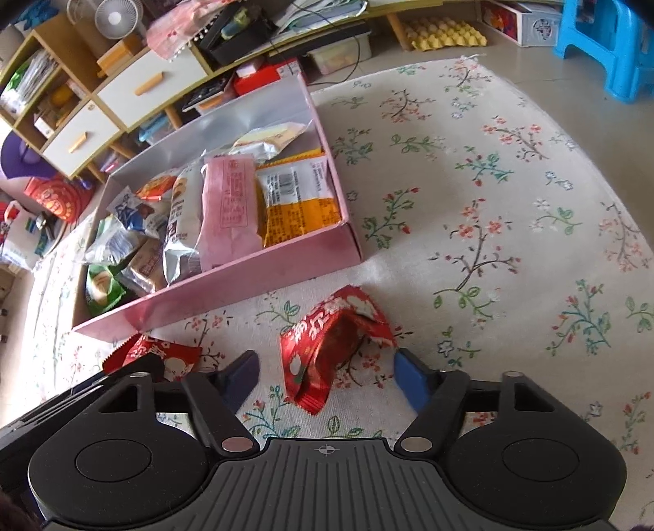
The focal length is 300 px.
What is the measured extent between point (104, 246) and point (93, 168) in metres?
1.158

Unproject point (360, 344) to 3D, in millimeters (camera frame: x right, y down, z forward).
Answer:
(18, 35, 166)

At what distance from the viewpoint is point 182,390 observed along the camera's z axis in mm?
79

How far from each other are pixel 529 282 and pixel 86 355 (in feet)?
1.247

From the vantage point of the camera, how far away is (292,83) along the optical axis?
242 millimetres

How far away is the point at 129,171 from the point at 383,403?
0.341 m

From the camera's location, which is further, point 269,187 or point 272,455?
point 269,187

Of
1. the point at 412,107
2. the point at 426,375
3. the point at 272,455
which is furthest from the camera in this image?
the point at 412,107

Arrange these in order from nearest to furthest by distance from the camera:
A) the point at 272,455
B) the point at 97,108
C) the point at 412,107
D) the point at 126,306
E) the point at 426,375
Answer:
the point at 272,455 < the point at 426,375 < the point at 126,306 < the point at 412,107 < the point at 97,108

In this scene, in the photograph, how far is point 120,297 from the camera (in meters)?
0.202

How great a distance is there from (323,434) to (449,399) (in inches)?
3.93

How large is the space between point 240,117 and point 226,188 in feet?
0.450

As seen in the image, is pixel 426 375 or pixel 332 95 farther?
pixel 332 95

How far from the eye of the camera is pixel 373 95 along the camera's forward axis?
25.5 centimetres

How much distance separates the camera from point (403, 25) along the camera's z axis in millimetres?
734

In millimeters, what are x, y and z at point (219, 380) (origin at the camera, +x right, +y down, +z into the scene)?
(-37, 34, 96)

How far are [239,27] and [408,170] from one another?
2.641 ft

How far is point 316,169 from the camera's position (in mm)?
187

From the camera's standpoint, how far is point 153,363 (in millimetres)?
160

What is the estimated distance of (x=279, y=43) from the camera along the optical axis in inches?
27.10

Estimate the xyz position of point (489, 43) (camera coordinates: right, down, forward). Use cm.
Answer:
(58.3, -85.8, 72.9)

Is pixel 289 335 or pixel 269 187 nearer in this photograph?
pixel 289 335

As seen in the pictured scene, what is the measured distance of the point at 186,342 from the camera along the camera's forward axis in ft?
0.673
